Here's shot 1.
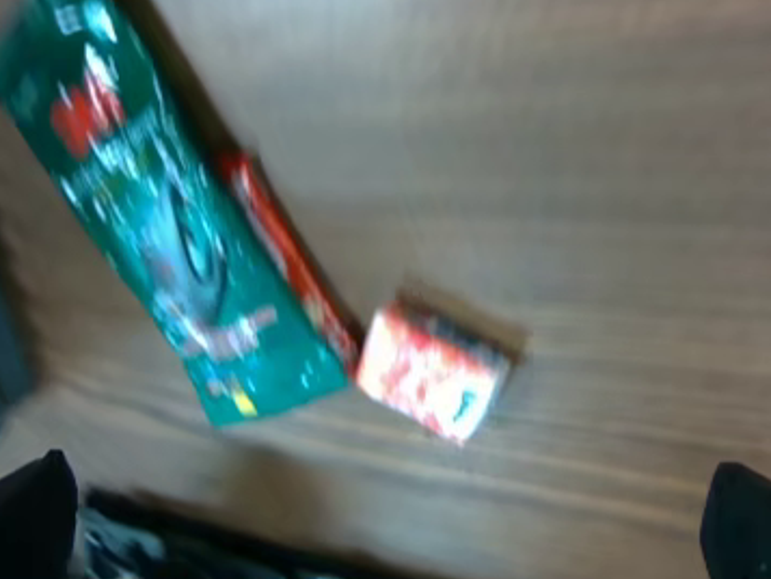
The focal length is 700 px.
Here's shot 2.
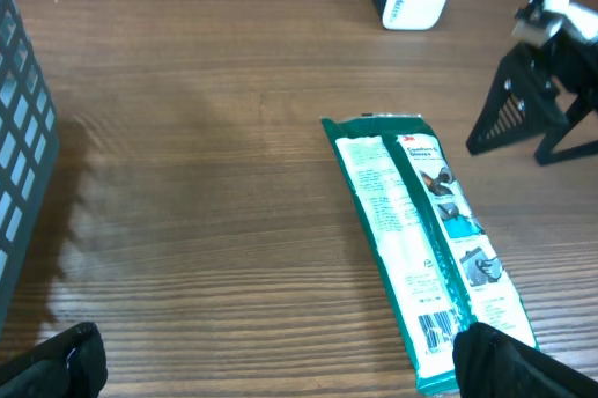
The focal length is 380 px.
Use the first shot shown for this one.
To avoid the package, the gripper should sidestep right.
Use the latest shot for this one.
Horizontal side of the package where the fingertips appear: left
